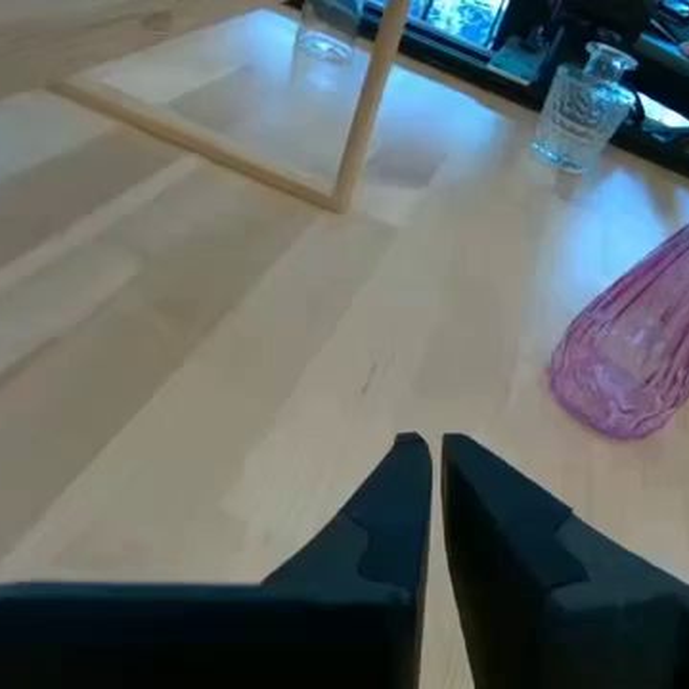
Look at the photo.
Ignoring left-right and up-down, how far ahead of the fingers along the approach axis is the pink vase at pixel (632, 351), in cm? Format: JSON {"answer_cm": 18.4}
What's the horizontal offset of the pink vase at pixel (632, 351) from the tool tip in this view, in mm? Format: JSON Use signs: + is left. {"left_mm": -114}
